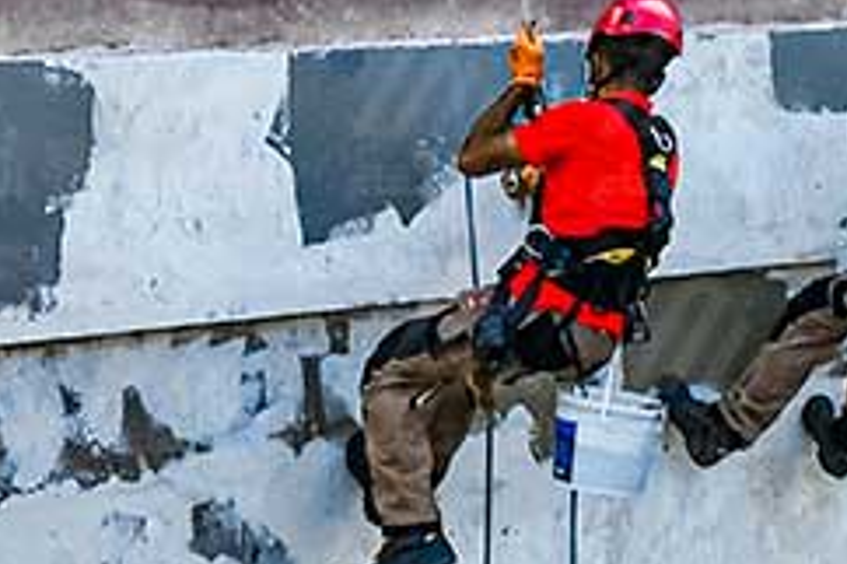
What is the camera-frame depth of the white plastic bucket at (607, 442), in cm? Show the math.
Edges: (607, 372), (607, 496)
True size parallel to the image plane ~ 34.0 cm
Apparent size = 496 - 372 = 124 px
Focal length ~ 2630 px
Distance from the camera = focal length * true size / apparent size = 2630 * 34.0 / 124 = 721.1 cm
